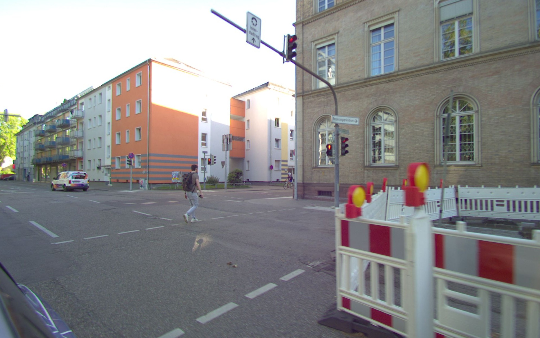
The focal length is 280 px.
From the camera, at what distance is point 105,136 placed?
3480cm

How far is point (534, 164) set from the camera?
9856mm

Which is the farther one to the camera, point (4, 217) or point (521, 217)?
point (4, 217)

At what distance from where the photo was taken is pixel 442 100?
1173cm

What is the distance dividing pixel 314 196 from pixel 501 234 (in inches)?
340

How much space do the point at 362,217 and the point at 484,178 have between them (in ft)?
16.1

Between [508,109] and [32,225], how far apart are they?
53.0ft

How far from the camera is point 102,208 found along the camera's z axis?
12.2 metres

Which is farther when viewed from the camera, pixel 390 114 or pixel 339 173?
pixel 339 173

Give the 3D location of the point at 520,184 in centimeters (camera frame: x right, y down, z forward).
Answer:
(914, 56, 1006)

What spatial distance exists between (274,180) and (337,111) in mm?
22109

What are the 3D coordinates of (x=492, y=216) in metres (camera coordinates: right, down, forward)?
(7.02, 1.46, 8.67)

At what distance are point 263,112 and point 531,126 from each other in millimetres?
28515

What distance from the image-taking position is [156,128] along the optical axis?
90.0 ft

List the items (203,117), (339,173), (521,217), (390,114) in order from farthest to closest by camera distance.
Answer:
(203,117) > (339,173) > (390,114) > (521,217)

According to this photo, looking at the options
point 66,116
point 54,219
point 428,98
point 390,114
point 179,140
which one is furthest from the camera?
point 66,116

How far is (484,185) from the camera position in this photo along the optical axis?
35.3 feet

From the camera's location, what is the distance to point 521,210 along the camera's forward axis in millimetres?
8245

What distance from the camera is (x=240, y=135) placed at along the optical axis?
1509 inches

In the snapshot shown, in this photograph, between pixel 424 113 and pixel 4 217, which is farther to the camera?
pixel 424 113

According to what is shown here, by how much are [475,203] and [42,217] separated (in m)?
14.2

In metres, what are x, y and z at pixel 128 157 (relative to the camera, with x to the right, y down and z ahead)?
(-14.93, -1.12, 30.58)

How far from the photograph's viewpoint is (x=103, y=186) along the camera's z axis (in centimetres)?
3521
